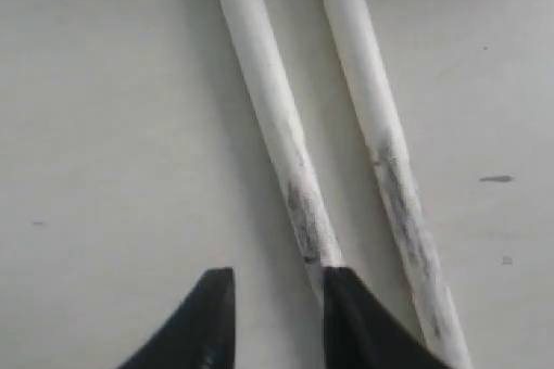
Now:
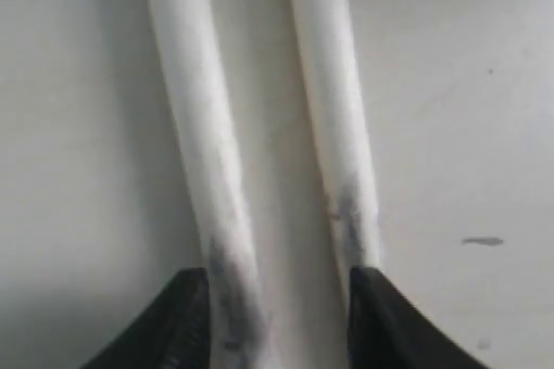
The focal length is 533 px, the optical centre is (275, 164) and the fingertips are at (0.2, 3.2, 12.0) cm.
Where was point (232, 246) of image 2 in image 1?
[304, 186]
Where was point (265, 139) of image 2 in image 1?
[318, 109]
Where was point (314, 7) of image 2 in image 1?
[343, 13]
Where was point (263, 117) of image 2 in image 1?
[315, 94]
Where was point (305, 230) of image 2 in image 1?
[355, 174]
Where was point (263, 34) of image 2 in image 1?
[308, 36]
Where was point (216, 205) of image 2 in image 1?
[290, 158]
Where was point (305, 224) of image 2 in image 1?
[355, 169]
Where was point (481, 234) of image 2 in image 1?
[494, 174]
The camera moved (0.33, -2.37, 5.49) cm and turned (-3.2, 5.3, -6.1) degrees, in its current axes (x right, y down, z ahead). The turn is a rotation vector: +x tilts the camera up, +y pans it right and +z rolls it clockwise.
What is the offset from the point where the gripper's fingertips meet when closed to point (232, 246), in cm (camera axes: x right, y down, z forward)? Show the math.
Same point in image 1: (304, 186)
Lens distortion: small
Without the rotation = (304, 186) rotated by (3.2, -5.3, 6.1) degrees = (254, 157)
Disparity in y = 157 − 246 = -89 px
Pixels from centre = 157 − 164 = -7 px
Depth = (focal length × move down − pixels from centre × move ahead) ÷ disparity = (533 × (-2.37) − (-7) × 5.49) ÷ (-89) = (-1263.21 − (-38.43)) ÷ (-89) = -1224.78 ÷ (-89) = 13.8 cm
Right of the camera = (x − centre x) × depth ÷ focal length = (232 − 275) × 13.8 ÷ 533 = -1.1 cm
Down from the camera = (y − centre y) × depth ÷ focal length = (246 − 164) × 13.8 ÷ 533 = 2.1 cm
Offset = (right, down, depth) − fingertips = (-1.1, 2.1, 13.8) − (0.2, 3.2, 12.0) = (-1.3, -1.1, 1.8) cm
Would the fingertips close on that exact spot? no
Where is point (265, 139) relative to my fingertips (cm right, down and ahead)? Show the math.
Same point in image 1: (318, 109)
Lens distortion: small
Without the rotation = (318, 109) rotated by (3.2, -5.3, 6.1) degrees = (276, 81)
Disparity in y = 81 − 139 = -58 px
Pixels from centre = 81 − 164 = -83 px
Depth = (focal length × move down − pixels from centre × move ahead) ÷ disparity = (533 × (-2.37) − (-83) × 5.49) ÷ (-58) = (-1263.21 − (-455.67)) ÷ (-58) = -807.54 ÷ (-58) = 13.9 cm
Right of the camera = (x − centre x) × depth ÷ focal length = (265 − 275) × 13.9 ÷ 533 = -0.3 cm
Down from the camera = (y − centre y) × depth ÷ focal length = (139 − 164) × 13.9 ÷ 533 = -0.7 cm
Offset = (right, down, depth) − fingertips = (-0.3, -0.7, 13.9) − (0.2, 3.2, 12.0) = (-0.5, -3.9, 1.9) cm
Would the fingertips close on that exact spot? no
